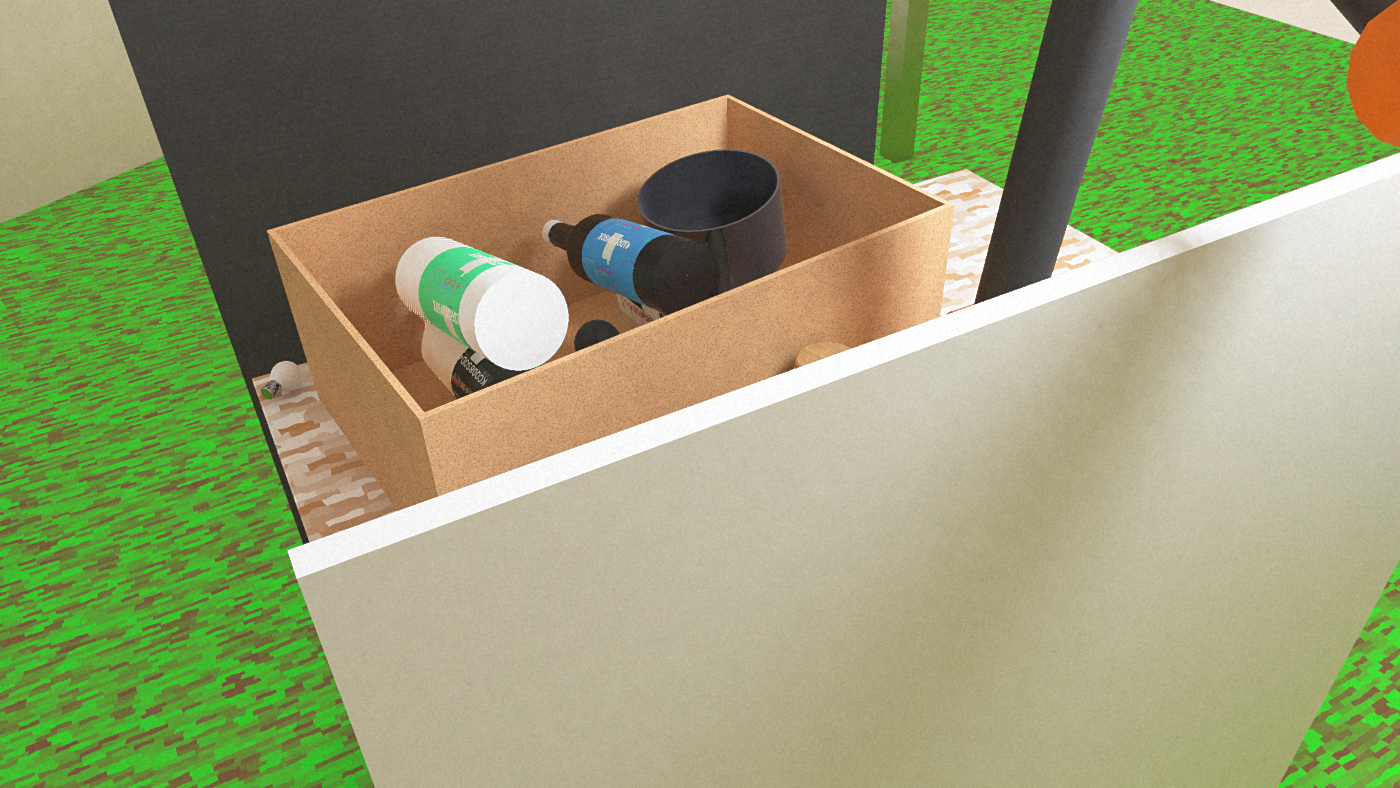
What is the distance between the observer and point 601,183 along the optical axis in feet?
4.275

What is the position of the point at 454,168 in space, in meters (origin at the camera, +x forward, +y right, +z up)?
(1.513, -0.356, 0.327)

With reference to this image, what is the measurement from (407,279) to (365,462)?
0.693ft

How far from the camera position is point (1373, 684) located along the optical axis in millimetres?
1948

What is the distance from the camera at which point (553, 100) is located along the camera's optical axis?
5.028 ft

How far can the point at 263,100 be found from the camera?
133.8cm

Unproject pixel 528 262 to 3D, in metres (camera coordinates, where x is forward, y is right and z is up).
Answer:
(1.296, -0.213, 0.163)

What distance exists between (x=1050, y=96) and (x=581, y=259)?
1.626 ft

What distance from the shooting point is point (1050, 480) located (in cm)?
73.7

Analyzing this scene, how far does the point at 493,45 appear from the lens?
144.6 cm

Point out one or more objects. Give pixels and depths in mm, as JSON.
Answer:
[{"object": "pot", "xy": [721, 202], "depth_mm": 1329}]

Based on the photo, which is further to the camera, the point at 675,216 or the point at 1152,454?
the point at 675,216

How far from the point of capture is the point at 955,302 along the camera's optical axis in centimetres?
135.3

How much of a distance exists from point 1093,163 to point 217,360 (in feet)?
9.784

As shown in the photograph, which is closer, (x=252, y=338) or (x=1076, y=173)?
(x=1076, y=173)

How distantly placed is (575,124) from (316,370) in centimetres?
60.7

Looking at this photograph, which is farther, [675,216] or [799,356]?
[675,216]

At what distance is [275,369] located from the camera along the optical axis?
121.8 cm
